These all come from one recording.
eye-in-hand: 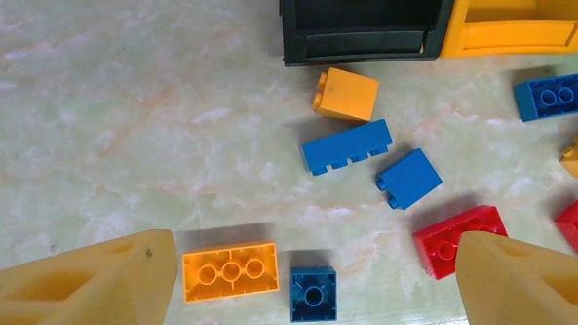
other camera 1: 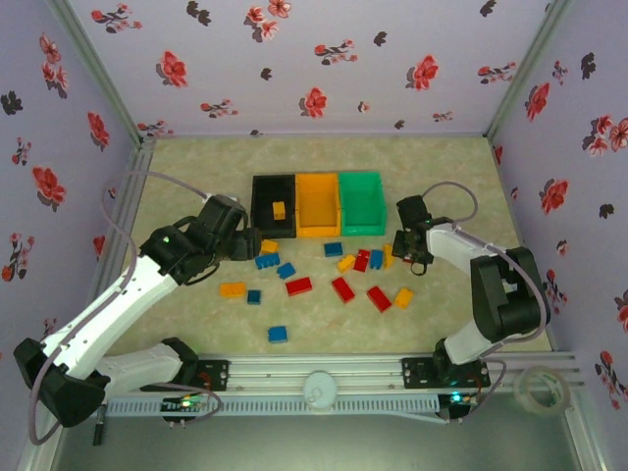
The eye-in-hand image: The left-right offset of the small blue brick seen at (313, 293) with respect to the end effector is 2 millimetres left.
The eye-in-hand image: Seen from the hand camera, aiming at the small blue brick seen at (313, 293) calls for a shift down.
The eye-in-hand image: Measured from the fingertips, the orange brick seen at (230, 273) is 200 millimetres away.
